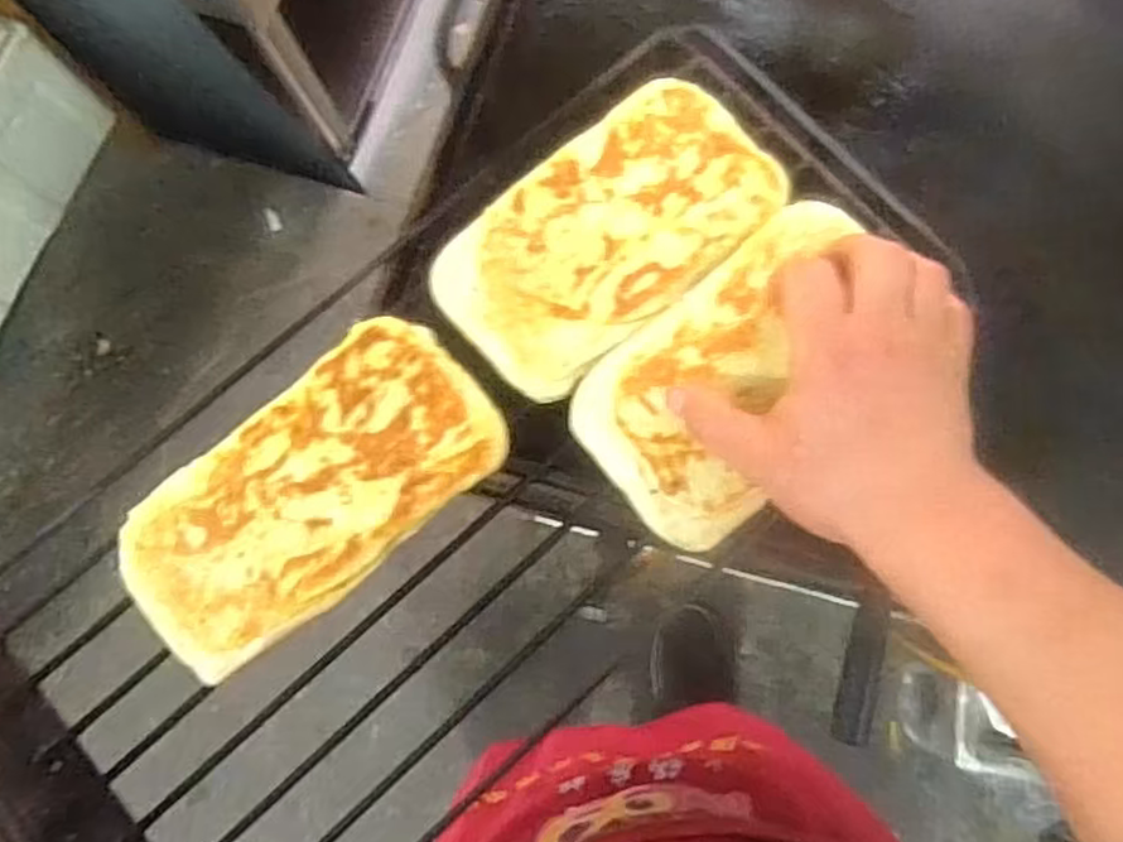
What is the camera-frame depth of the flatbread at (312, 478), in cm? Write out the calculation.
Opposite edges: (148, 625), (463, 367)
True size across the view ~ 18.7 cm
Size in the image = sqrt((463 - 148)**2 + (625 - 367)**2) = 407 px
Focal length ~ 860 px
Depth = focal length * true size / size in the image = 860 * 18.7 / 407 = 39.5 cm
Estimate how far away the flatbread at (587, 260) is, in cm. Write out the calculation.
Opposite edges: (473, 348), (735, 119)
True size across the view ~ 17.4 cm
Size in the image = sqrt((735 - 473)**2 + (348 - 119)**2) = 348 px
Depth = focal length * true size / size in the image = 860 * 17.4 / 348 = 43.0 cm
